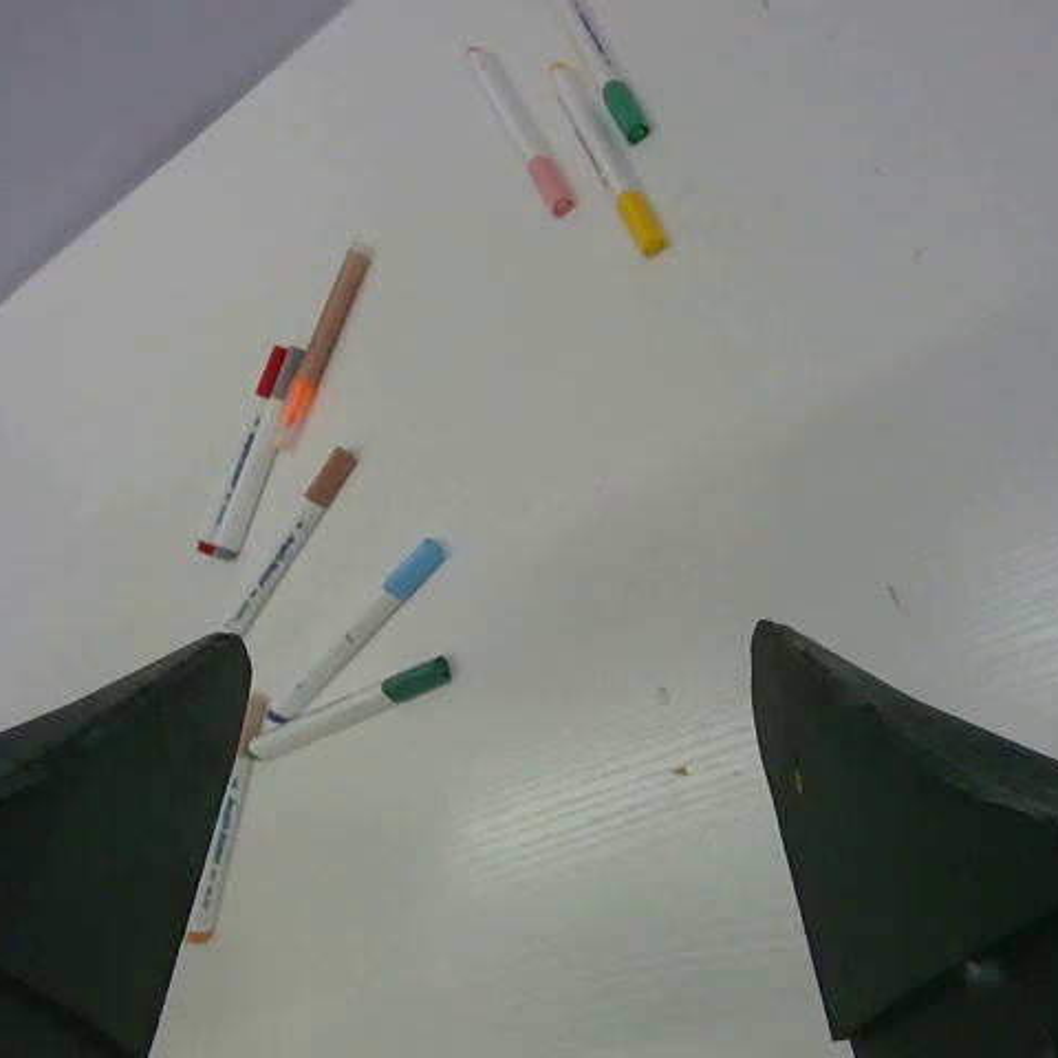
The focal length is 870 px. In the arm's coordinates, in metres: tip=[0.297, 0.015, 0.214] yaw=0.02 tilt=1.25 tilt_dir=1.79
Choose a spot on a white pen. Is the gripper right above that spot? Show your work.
White pen: pixel (426, 556)
Going straight down, the gripper lands at: (800, 735)
Offset right in the image ≈ -0.157 m
Offset up in the image ≈ 0.090 m
Image right, in the arm's axes = (cos(yaw), sin(yaw)) = (cos(0.02), sin(0.02)) = (1.000, 0.020)
Image up, in the arm's axes = (-sin(yaw), cos(yaw)) = (-0.020, 1.000)
Move = offset right × image right + offset up × image up = -0.157 × (1.000, 0.020) + 0.090 × (-0.020, 1.000) = (-0.159, 0.087) m
New position = tip + move = (0.297, 0.015) + (-0.159, 0.087) = (0.138, 0.102) m
Distance to move = √((-0.159)² + 0.087²) = 0.181 m
Lined up (within 0.02 m)? 0.181 ≥ 0.02, so no
